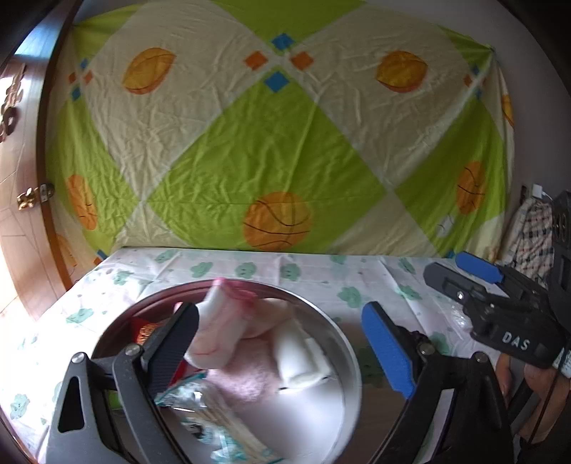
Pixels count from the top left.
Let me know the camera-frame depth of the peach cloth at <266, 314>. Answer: about 22.1 cm
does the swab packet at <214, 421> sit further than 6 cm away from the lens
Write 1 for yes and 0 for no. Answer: 1
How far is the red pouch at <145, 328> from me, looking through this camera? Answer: about 20.4 cm
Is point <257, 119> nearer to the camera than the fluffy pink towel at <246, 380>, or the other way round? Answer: the fluffy pink towel at <246, 380>
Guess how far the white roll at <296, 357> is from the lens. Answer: about 17.9 cm
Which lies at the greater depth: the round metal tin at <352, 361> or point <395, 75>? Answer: point <395, 75>
